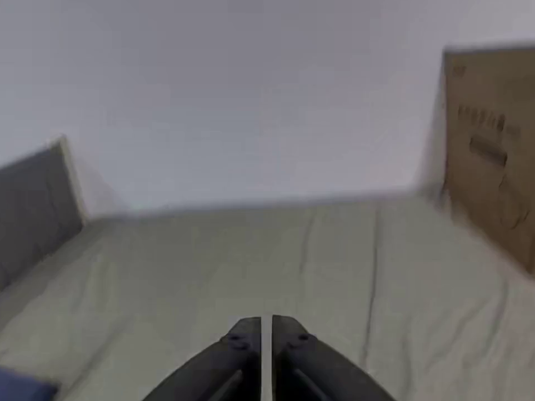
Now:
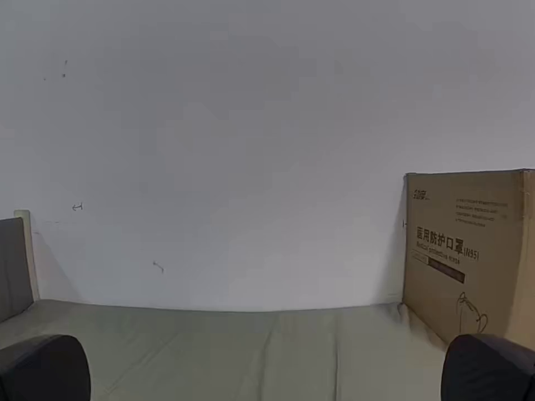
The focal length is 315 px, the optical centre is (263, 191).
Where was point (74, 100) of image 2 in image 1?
[87, 21]
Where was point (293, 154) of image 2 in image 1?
[320, 35]
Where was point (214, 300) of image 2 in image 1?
[256, 192]
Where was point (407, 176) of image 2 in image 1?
[446, 51]
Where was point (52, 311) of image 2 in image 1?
[101, 228]
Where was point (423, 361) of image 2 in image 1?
[463, 248]
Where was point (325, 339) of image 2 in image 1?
[366, 223]
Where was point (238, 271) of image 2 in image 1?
[276, 160]
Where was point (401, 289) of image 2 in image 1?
[443, 172]
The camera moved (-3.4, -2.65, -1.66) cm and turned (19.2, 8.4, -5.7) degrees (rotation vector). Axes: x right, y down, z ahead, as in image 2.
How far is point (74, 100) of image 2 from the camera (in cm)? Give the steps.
In image 1: (87, 21)
Lens distortion: too large to triangulate
Depth ≈ 109.0 cm
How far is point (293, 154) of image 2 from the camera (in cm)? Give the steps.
In image 1: (320, 35)
Lens distortion: too large to triangulate
Depth ≈ 110.2 cm
